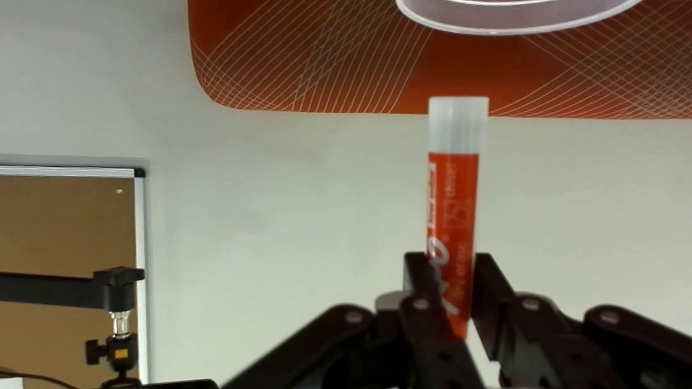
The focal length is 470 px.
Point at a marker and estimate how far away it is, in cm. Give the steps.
Position in the image: (454, 199)
Endpoints: (428, 215), (475, 217)
Size in the image = sqrt((475 - 428)^2 + (217 - 215)^2) = 47 px
Actual size: about 1.5 cm
Distance = focal length * actual size / size in the image = 470 * 1.5 / 47 = 15.0 cm
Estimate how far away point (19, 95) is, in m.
1.010
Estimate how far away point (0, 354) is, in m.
1.107
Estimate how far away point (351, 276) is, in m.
1.090
